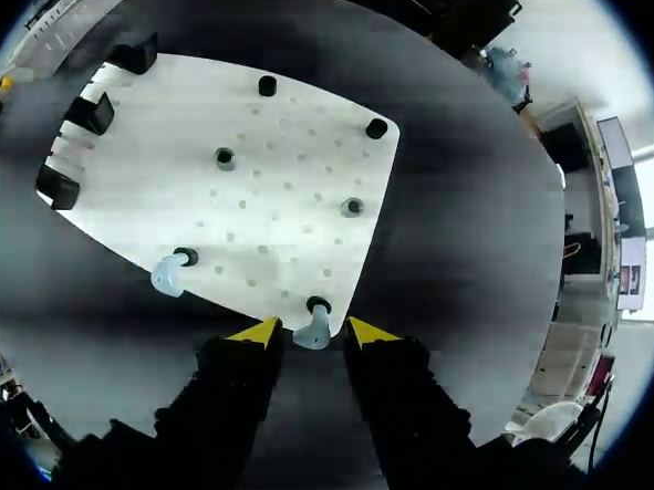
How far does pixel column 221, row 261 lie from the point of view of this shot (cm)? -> 12.4
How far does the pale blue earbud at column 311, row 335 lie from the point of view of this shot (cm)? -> 9.8
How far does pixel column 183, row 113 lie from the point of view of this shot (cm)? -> 11.8
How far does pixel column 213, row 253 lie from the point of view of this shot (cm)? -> 12.3
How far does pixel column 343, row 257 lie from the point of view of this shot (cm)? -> 14.1
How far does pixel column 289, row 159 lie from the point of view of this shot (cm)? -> 13.5
